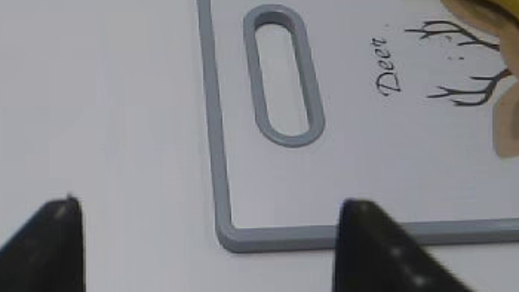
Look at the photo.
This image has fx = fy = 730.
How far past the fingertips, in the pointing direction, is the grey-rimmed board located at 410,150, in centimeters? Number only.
26.8

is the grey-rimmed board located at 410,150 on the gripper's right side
Yes

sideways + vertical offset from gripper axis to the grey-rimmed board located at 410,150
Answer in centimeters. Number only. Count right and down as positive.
11.8, 11.9

